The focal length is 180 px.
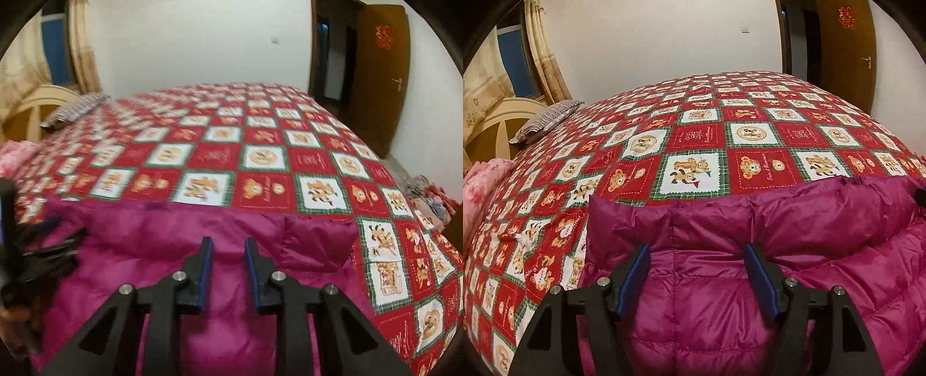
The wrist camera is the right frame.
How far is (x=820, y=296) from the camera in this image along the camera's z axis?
63 millimetres

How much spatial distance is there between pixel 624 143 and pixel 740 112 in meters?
0.250

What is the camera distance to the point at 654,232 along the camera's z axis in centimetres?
12.9

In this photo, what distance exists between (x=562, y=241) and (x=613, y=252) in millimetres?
126

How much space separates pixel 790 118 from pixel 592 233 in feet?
1.248

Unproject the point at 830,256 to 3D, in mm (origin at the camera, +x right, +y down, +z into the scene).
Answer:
(102, 44, 103)

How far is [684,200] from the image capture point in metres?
0.194

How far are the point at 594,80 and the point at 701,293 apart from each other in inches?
74.53

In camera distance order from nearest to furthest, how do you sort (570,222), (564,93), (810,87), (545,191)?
(570,222) → (545,191) → (810,87) → (564,93)

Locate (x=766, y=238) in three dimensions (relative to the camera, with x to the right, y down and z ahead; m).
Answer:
(0.049, 0.028, 0.118)

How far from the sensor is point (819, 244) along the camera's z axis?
103mm

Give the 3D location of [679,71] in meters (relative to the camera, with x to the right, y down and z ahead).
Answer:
(-0.154, -1.143, 1.284)

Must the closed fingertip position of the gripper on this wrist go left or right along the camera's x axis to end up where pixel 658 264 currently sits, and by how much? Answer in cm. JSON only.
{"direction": "left", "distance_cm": 2.9}

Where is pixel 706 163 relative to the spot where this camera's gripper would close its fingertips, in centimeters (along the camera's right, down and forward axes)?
(1.3, -8.2, 10.1)

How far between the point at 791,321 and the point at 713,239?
82mm

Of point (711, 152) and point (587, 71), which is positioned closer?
point (711, 152)

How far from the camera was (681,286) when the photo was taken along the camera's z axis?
0.112 meters

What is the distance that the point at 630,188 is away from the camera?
0.226 metres

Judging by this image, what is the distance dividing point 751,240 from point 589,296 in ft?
0.361

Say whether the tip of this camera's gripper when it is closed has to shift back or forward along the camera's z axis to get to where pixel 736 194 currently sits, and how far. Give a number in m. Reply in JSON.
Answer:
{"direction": "forward", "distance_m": 0.056}

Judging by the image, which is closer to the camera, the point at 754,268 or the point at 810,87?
the point at 754,268

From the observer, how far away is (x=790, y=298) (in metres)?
0.064

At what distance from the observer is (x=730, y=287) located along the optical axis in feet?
0.358

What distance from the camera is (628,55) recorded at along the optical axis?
1.111 m

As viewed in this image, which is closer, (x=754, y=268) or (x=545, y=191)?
(x=754, y=268)

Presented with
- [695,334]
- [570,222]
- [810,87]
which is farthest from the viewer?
[810,87]

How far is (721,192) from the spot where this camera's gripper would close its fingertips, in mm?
79
